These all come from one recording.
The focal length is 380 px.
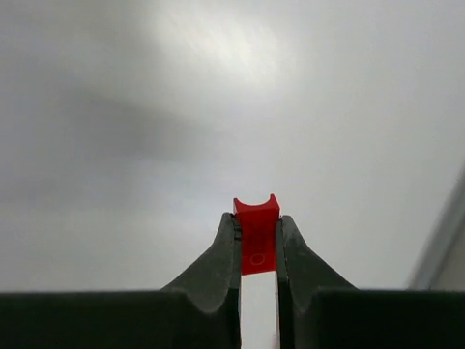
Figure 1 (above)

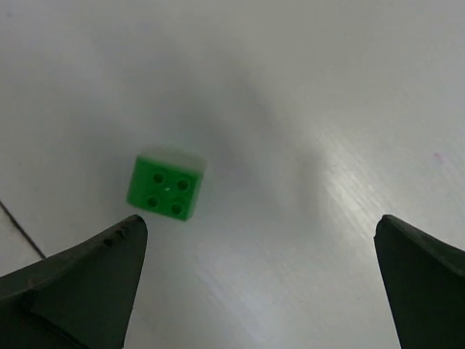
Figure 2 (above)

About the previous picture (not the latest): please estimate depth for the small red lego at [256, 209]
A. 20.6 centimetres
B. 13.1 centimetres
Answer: B. 13.1 centimetres
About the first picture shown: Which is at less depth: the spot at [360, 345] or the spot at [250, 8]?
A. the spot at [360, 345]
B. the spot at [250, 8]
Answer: A. the spot at [360, 345]
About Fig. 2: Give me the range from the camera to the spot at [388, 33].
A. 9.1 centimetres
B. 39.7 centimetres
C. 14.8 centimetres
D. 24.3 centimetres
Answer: D. 24.3 centimetres
